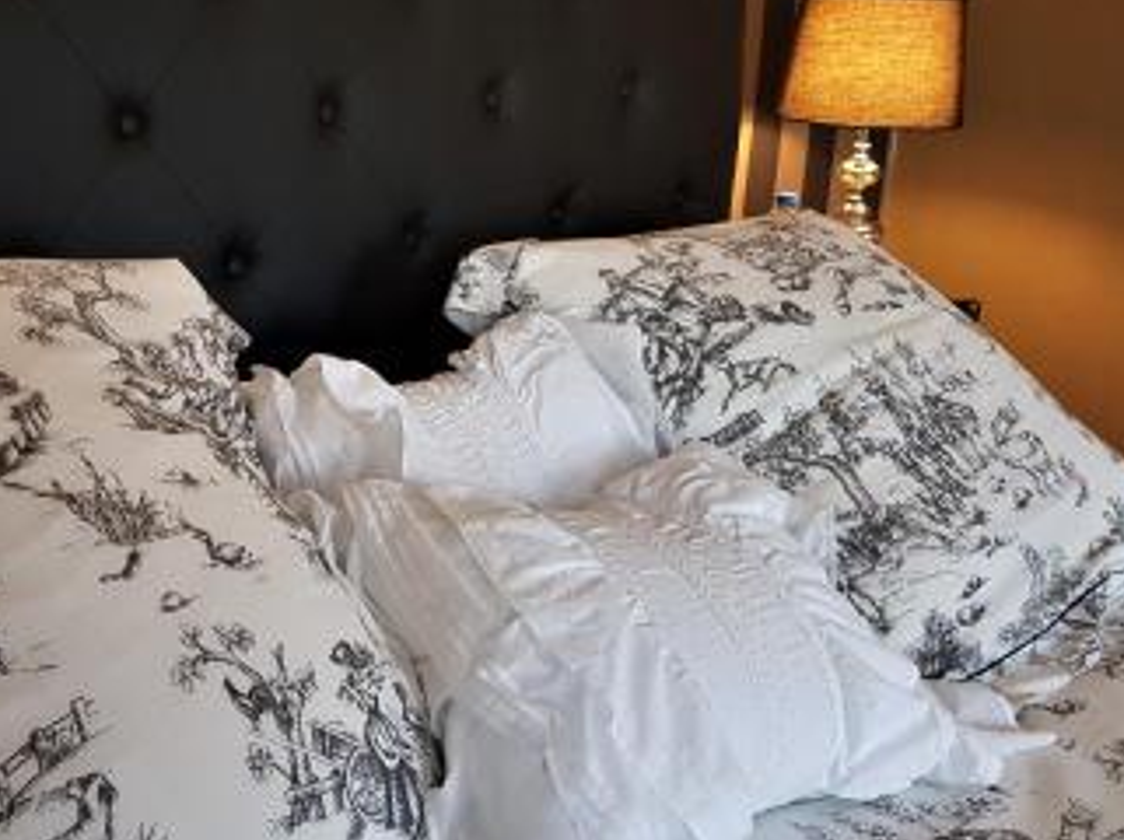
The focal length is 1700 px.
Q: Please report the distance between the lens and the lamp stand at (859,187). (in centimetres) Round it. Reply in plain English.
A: Seen from the camera, the lamp stand at (859,187) lies at a depth of 241 cm.
